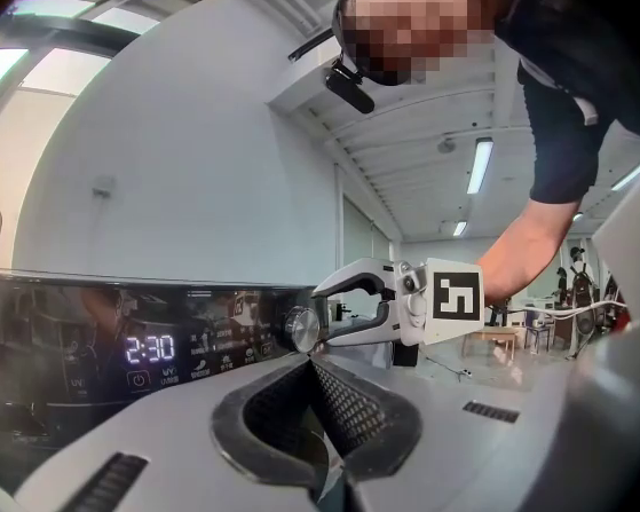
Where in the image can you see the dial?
[303, 329]

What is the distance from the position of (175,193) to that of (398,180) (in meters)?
3.587

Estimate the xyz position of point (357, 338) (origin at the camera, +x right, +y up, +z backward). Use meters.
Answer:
(0.046, -0.098, -0.193)

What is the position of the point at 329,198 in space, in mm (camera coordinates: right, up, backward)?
(120, 728, -2152)

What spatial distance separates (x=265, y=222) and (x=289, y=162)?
716 mm

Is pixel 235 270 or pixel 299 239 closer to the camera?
pixel 235 270

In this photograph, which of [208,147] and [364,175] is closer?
[208,147]

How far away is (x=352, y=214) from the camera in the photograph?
324.8 centimetres

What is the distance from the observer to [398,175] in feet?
9.961

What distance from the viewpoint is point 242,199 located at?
106.9 cm

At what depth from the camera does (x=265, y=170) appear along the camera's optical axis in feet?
4.140

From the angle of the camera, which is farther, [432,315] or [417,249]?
[417,249]

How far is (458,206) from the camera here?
4.076m

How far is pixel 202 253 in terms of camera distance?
822 millimetres

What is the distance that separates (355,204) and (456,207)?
3131 mm

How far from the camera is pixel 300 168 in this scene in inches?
65.83

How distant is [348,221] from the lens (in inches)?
120.91

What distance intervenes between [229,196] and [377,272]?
1.084m
